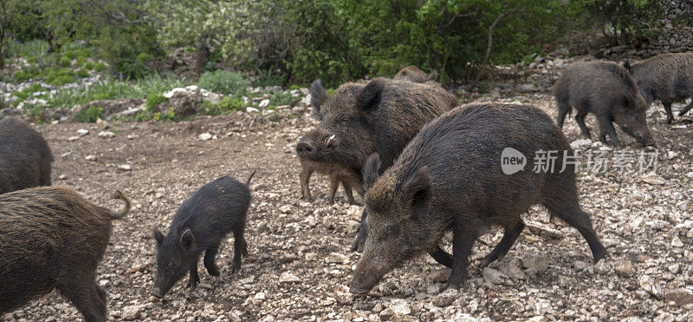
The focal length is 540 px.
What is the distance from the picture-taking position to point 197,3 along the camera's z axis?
13.2 m

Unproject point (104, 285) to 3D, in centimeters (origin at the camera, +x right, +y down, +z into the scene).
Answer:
(-202, 104, 452)

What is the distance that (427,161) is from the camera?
3680 millimetres

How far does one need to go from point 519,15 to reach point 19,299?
954 cm

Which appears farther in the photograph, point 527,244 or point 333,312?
point 527,244

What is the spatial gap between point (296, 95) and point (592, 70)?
512cm

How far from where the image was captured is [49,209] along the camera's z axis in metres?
3.66

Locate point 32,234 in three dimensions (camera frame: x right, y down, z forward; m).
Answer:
(-2.00, 0.47, 3.46)

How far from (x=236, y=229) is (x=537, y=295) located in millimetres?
2467

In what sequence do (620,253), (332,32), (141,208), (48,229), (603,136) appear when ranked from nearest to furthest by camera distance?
(48,229) < (620,253) < (141,208) < (603,136) < (332,32)

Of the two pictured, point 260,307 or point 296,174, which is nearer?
point 260,307

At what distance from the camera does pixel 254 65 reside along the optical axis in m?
12.8

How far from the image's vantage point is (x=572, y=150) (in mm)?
4055

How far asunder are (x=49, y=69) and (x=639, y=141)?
46.3ft

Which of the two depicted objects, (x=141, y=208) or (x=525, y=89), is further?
(x=525, y=89)

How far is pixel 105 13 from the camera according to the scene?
14.2m

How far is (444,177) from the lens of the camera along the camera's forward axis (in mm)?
3582

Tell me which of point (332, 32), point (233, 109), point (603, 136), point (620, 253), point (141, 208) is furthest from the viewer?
point (332, 32)

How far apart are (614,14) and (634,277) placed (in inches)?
409

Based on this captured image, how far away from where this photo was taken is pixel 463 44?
10883 millimetres

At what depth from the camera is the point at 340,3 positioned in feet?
32.7

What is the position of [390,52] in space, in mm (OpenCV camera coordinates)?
(865, -2142, 10719)

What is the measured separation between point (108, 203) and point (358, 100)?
3.62 m
